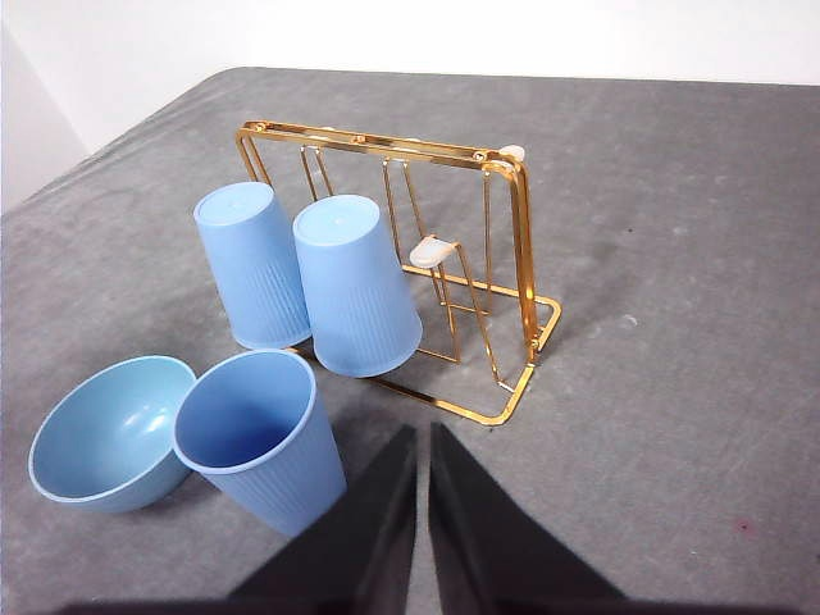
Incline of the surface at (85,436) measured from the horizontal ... 62°
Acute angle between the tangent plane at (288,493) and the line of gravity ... 7°
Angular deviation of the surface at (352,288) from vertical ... 9°
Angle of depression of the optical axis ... 43°
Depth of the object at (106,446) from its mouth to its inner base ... 0.051 m
